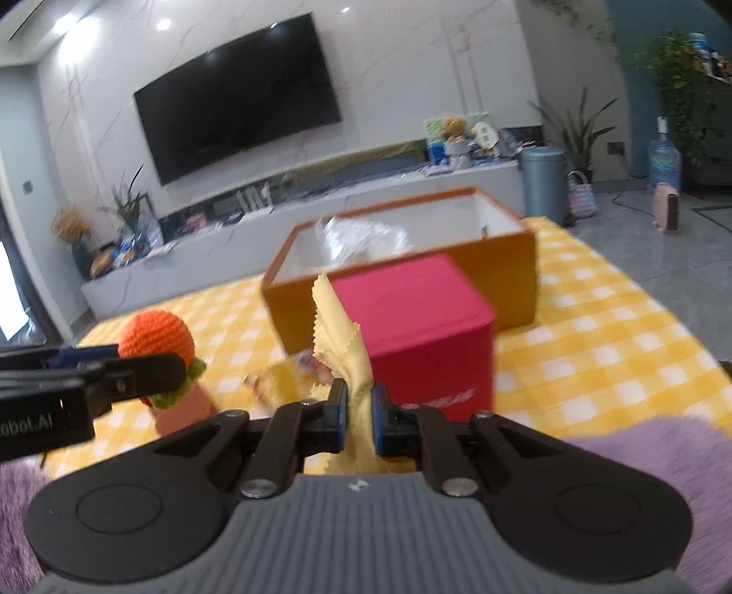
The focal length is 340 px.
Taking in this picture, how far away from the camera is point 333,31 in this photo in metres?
1.417

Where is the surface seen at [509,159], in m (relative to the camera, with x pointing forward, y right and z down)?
(1.628, 0.810, -0.823)

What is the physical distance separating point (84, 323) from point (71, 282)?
1.204ft

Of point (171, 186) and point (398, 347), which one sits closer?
point (398, 347)

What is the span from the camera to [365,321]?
23.7 centimetres

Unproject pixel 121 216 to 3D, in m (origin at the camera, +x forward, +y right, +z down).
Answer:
(1.816, -1.605, -0.620)

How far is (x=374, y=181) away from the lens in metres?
1.830

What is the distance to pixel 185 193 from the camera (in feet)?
6.305

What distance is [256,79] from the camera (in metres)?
1.483

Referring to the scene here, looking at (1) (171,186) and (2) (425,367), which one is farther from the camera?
(1) (171,186)

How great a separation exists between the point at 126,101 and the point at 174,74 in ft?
1.604

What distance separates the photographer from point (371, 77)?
1.562 meters

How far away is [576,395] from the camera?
10.19 inches

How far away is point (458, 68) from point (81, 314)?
3.239m

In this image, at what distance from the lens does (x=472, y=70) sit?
1498 millimetres

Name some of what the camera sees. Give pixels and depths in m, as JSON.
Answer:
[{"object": "yellow snack packet", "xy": [284, 377], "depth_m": 0.324}, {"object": "yellow cloth", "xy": [341, 338], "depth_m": 0.148}]

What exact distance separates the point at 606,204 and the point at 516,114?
29.84 inches

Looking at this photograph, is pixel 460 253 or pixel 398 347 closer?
pixel 398 347
